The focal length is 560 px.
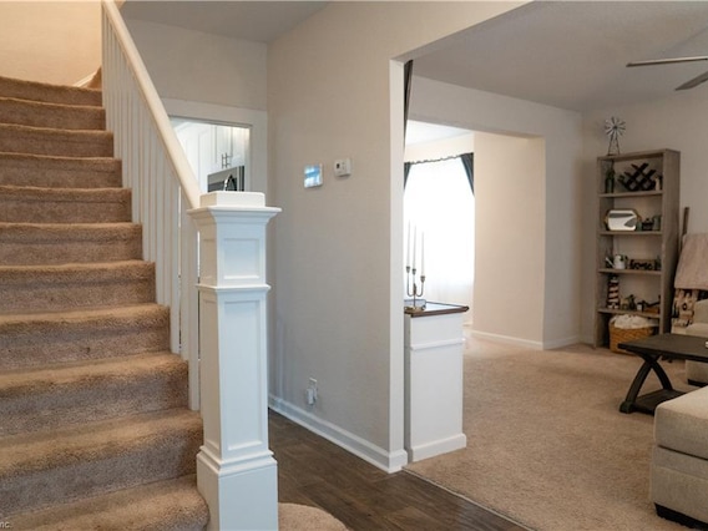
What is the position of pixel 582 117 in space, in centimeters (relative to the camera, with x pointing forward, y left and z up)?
(600, -247, 159)

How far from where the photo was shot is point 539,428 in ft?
11.4

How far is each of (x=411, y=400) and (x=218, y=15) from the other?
2.59 meters

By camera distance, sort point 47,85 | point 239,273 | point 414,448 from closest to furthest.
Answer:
point 239,273 → point 414,448 → point 47,85

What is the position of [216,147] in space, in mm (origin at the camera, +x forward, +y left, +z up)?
(5850, 1424, 1219)

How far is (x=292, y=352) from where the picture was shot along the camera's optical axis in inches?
148

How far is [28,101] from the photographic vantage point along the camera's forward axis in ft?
10.9

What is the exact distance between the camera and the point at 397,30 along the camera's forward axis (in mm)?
2826

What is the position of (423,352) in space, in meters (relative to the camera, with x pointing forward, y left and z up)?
(2.98, -0.37, -0.46)

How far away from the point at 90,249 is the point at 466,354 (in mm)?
3877

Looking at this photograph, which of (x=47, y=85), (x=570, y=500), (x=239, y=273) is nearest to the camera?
(x=239, y=273)

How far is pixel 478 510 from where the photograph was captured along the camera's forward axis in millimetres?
2440

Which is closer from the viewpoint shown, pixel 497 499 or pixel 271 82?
pixel 497 499

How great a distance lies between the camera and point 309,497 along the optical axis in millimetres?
2573

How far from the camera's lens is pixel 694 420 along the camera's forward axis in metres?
2.20

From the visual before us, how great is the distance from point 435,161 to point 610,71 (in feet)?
10.6

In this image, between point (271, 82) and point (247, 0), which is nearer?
point (247, 0)

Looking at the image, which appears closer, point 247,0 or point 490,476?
point 490,476

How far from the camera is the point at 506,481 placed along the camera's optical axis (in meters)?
2.70

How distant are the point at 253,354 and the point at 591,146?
17.5 ft

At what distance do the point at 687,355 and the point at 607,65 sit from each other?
231 cm

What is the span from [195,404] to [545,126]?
4.72m

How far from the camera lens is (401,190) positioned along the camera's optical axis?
113 inches
